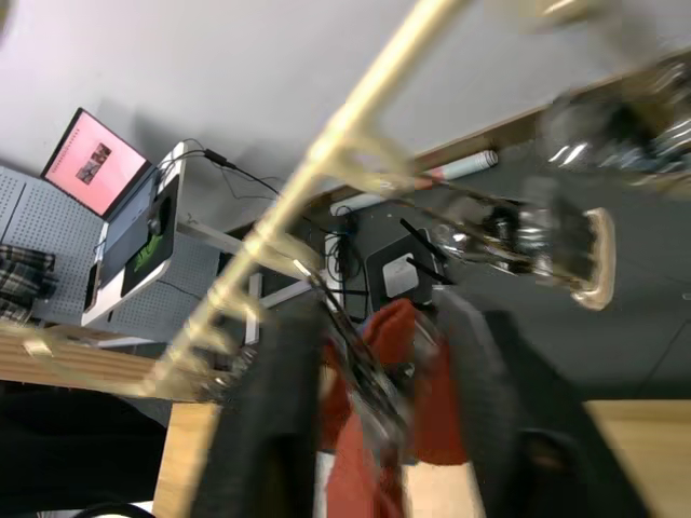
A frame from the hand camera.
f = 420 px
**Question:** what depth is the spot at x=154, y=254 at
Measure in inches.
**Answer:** 39.9 in.

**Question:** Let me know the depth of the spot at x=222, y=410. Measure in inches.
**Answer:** The camera is 2.6 in from the spot at x=222, y=410.

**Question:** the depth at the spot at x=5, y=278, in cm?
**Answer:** Approximately 134.9 cm.

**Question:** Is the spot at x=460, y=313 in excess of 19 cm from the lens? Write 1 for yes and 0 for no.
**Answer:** 0

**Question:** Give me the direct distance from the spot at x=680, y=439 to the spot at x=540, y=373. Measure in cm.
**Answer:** The distance is about 25.9 cm.

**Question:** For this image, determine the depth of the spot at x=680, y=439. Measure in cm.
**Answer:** Roughly 24.7 cm.

